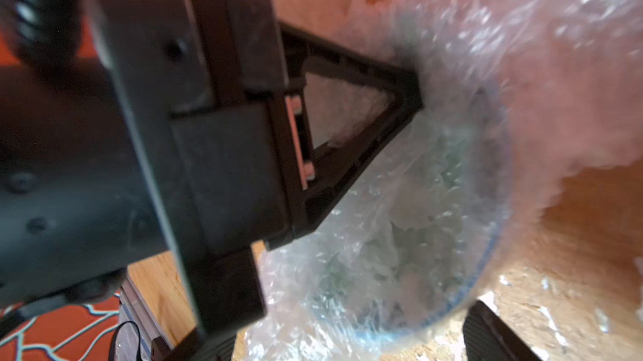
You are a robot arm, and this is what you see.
Q1. Going by the picture from the wrist, should the gripper shift up or shift down to point at the bubble wrap near (618, 12)? Tell me briefly.
A1. Up in the wrist-cam view.

Q2. Would you say the bubble wrap near (618, 12) is left or right of the gripper? Tell me briefly.
A2. Easy: right.

Q3. How far back from the lens is the bubble wrap near (618, 12) (millimeters)? Tell me briefly.
A3. That's 106 millimetres.

